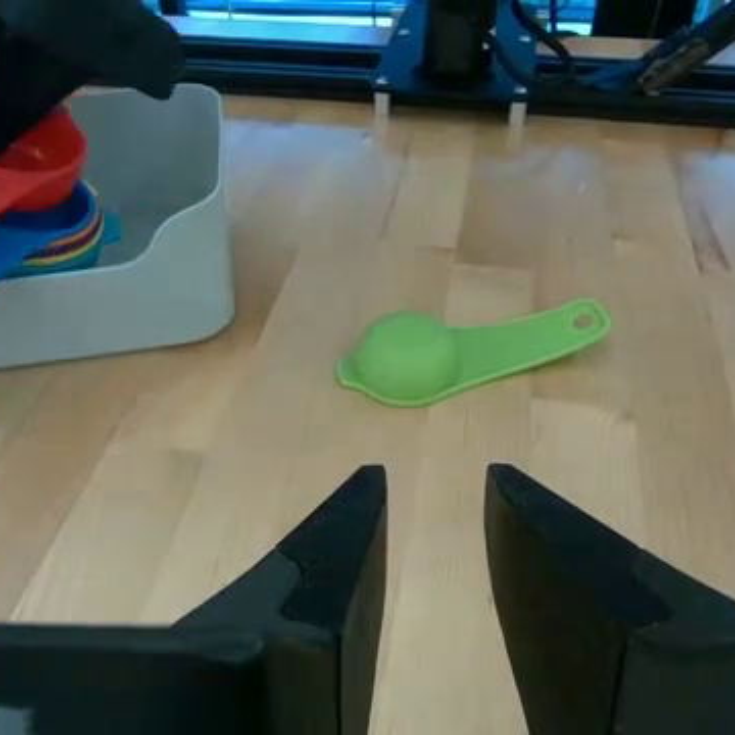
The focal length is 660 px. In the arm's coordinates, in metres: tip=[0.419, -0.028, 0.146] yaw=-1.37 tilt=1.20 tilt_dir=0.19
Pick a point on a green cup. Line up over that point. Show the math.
Green cup: pixel (417, 362)
Spot straight below the gripper: below the picture
Gap right in the picture: about 0.013 m
Gap up in the picture: about 0.170 m
Picture right, in the arm's axes = (cos(yaw), sin(yaw)) = (cos(-1.37), sin(-1.37)) = (0.199, -0.980)
Picture up, in the arm's axes = (-sin(yaw), cos(yaw)) = (0.980, 0.199)
Move = gap right * picture right + gap up * picture up = 0.013 * (0.199, -0.980) + 0.170 * (0.980, 0.199) = (0.169, 0.021) m
Goal = tip + move = (0.419, -0.028) + (0.169, 0.021) = (0.588, -0.007) m
Distance to move = sqrt(0.169^2 + 0.021^2) = 0.170 m
Lined up to begin with (within 0.02 m)? 0.170 >= 0.02, so no
